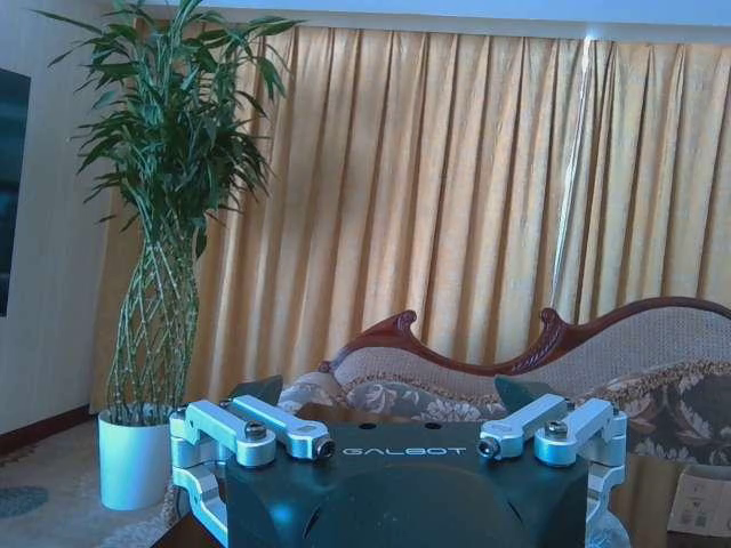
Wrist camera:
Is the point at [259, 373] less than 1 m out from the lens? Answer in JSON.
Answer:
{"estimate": false}
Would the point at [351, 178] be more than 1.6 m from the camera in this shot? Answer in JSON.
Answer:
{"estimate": true}
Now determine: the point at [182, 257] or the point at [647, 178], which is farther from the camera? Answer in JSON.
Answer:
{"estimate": "point at [647, 178]"}
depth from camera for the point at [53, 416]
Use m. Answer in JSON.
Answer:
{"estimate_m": 2.34}
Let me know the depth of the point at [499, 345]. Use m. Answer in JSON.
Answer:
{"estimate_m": 2.30}
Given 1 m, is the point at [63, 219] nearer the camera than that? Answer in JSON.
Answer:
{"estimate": false}
